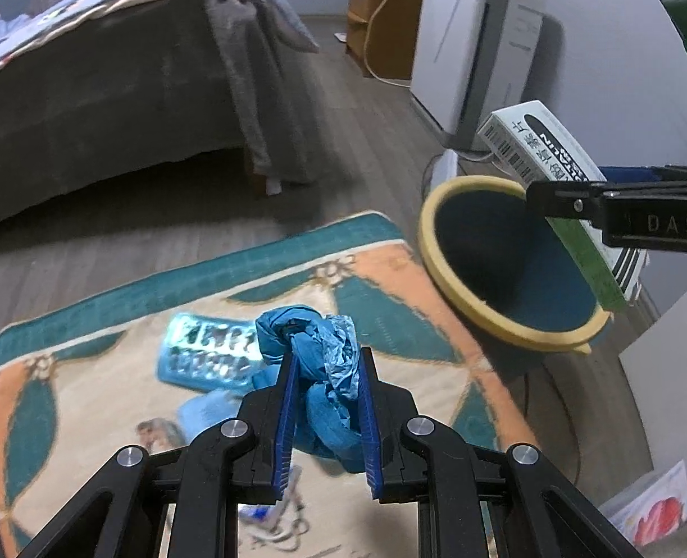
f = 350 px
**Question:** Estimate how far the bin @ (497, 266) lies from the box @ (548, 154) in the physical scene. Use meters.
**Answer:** 0.390

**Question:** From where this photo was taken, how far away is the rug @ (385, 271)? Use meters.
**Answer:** 0.349

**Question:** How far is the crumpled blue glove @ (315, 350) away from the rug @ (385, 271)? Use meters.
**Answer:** 0.240

